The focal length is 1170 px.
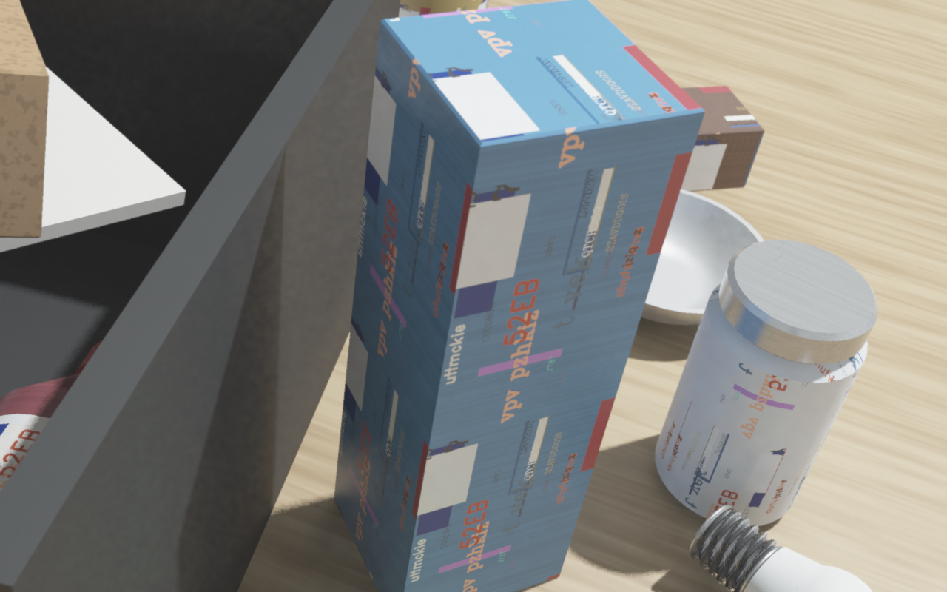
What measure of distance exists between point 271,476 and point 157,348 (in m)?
0.172

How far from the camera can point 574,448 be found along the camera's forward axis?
0.387 metres

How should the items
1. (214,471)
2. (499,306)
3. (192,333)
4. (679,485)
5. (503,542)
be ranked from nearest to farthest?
(192,333) < (499,306) < (214,471) < (503,542) < (679,485)

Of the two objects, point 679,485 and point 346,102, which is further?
point 679,485

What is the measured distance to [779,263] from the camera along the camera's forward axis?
430mm

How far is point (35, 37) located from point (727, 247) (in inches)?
13.30

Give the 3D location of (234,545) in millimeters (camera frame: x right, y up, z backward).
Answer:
(-81, -84, -396)

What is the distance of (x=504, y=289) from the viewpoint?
0.319 m

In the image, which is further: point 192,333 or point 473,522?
point 473,522

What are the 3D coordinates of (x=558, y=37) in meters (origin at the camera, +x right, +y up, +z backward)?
(0.024, 0.072, -0.326)

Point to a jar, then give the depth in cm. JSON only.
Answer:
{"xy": [765, 379], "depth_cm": 41.6}

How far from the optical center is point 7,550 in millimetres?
221

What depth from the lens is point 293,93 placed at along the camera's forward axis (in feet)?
1.165

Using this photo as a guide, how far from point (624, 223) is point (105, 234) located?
312mm

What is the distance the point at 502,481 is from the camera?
15.00 inches

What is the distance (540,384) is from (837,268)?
14.3 centimetres

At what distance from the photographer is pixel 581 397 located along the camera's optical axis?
14.54 inches

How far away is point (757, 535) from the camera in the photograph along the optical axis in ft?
1.411
